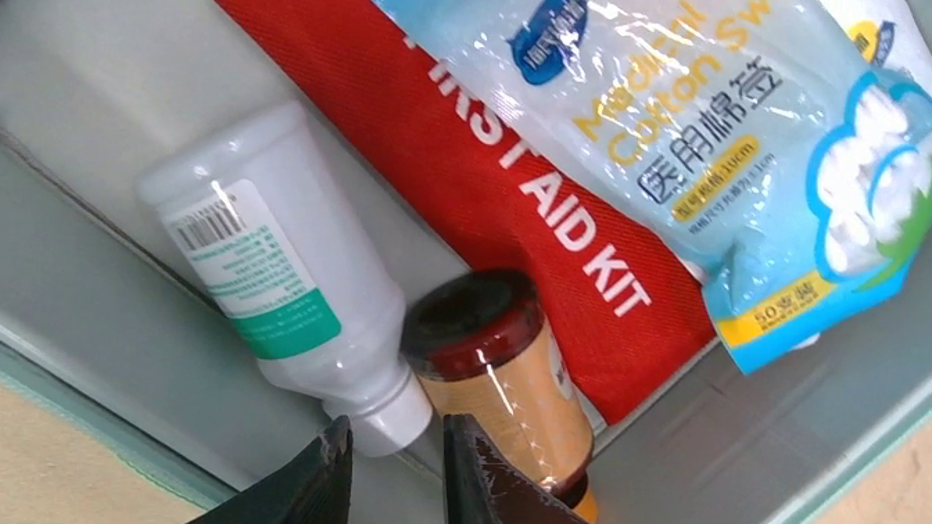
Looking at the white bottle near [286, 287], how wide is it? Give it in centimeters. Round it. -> My estimate is 4 centimeters.
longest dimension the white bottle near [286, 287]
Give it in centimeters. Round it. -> close to 10 centimeters
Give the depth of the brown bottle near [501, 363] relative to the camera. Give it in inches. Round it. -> The depth is 7 inches.
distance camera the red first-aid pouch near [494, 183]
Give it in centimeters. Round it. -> I'd estimate 17 centimeters.
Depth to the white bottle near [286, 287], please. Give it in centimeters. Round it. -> 14 centimeters or so.
